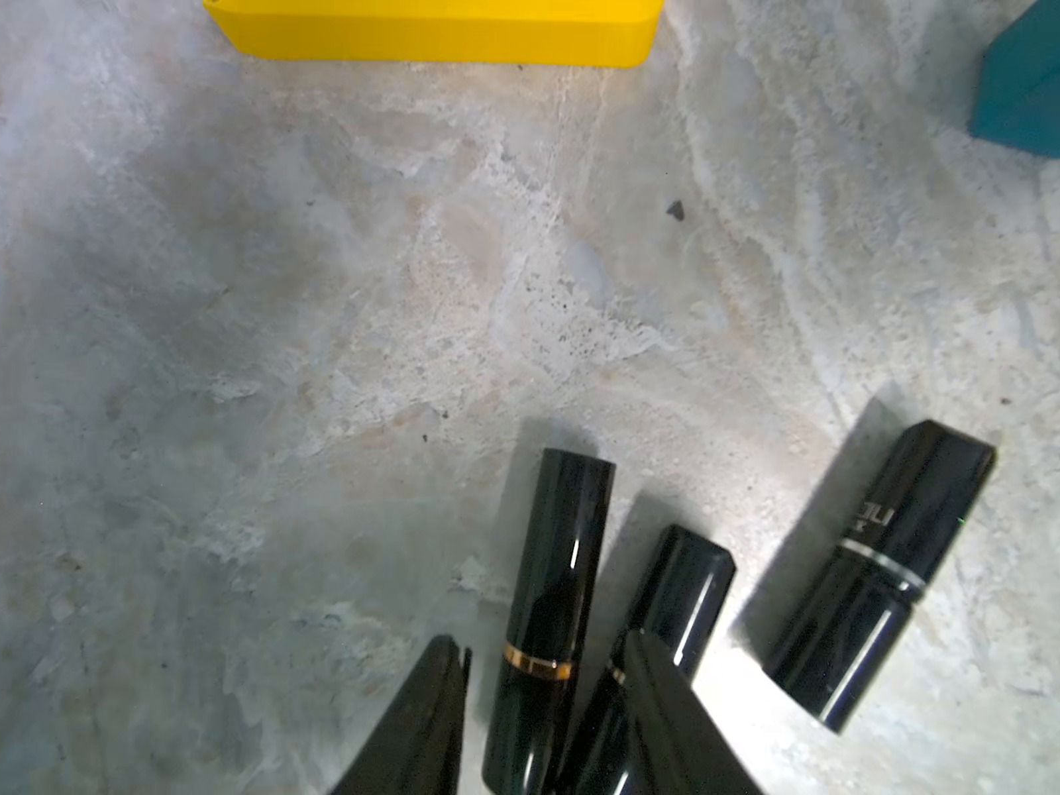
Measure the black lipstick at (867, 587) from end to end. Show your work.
True span ≈ 7.5 cm
Opposite edges: (799, 703), (960, 433)
Span in the image = √((960 − 799)² + (703 − 433)²) = 314 px
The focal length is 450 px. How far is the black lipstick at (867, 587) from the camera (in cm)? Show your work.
Depth = focal length × true span ÷ span in the image = 450 × 7.5 ÷ 314 = 10.7 cm
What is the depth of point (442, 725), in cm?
7.5
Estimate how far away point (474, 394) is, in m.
0.13
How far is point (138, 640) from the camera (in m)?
0.13
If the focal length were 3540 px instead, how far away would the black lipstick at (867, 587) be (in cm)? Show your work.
Depth = focal length × true span ÷ span in the image = 3540 × 7.5 ÷ 314 = 84.6 cm
